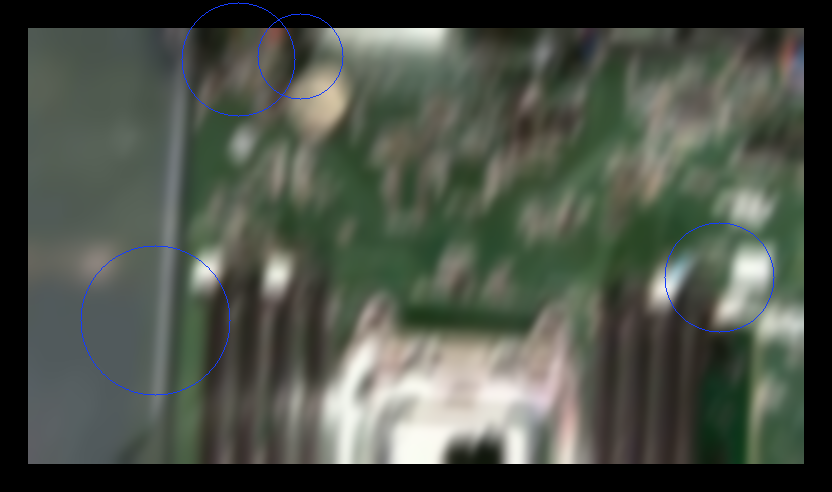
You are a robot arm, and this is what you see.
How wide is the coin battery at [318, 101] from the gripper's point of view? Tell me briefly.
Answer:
The coin battery at [318, 101]: about 21 millimetres.
